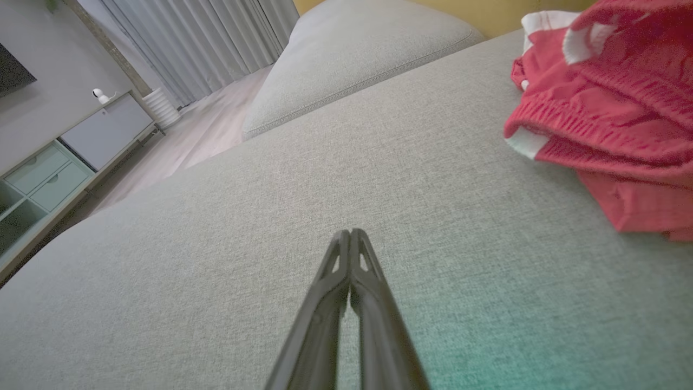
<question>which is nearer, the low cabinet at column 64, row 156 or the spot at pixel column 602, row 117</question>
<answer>Weighing the low cabinet at column 64, row 156 against the spot at pixel column 602, row 117 for camera distance, the nearer is the spot at pixel column 602, row 117.</answer>
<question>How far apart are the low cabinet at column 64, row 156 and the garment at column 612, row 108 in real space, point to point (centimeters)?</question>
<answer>The low cabinet at column 64, row 156 and the garment at column 612, row 108 sit about 268.3 centimeters from each other.</answer>
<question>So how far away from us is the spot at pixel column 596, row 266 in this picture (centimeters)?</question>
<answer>Looking through the camera, the spot at pixel column 596, row 266 is about 10.8 centimeters away.</answer>
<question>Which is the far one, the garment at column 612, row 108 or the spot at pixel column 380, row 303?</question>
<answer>Comparing how far the garment at column 612, row 108 and the spot at pixel column 380, row 303 are from the camera, the farther is the garment at column 612, row 108.</answer>
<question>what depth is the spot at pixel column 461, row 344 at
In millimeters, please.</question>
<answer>The camera is separated from the spot at pixel column 461, row 344 by 109 millimeters.</answer>
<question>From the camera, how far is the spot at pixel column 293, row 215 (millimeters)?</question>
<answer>The range from the camera to the spot at pixel column 293, row 215 is 200 millimeters.</answer>
